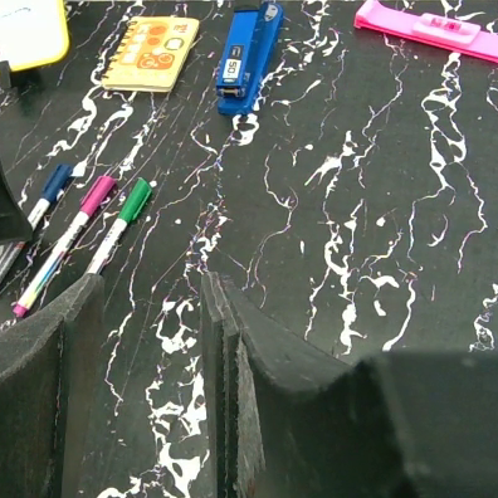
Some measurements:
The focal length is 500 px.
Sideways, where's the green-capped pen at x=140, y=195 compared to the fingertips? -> Roughly 20 mm to the left.
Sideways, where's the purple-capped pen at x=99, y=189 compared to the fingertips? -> Roughly 57 mm to the left.
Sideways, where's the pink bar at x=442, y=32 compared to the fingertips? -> Roughly 242 mm to the right.
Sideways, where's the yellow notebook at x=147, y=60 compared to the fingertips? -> Roughly 17 mm to the left.
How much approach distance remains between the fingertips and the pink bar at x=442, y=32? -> 313 mm from the fingertips.
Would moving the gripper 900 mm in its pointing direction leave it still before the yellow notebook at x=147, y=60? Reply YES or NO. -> NO
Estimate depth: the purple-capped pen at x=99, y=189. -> Around 433 mm.
